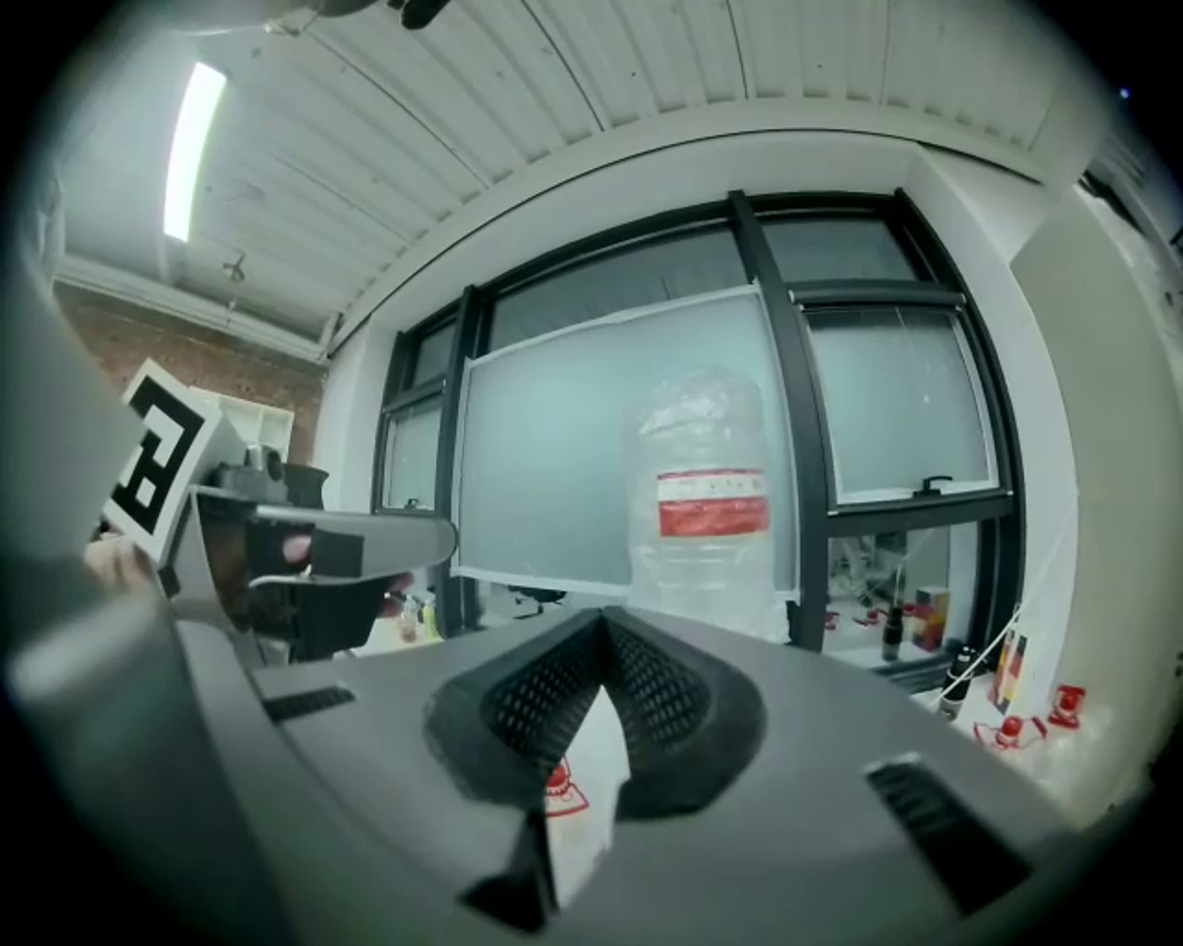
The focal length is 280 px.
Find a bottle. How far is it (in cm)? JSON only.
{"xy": [699, 520], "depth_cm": 38.3}
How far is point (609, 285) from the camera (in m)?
1.297
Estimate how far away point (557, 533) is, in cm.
116.7
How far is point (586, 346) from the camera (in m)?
1.215
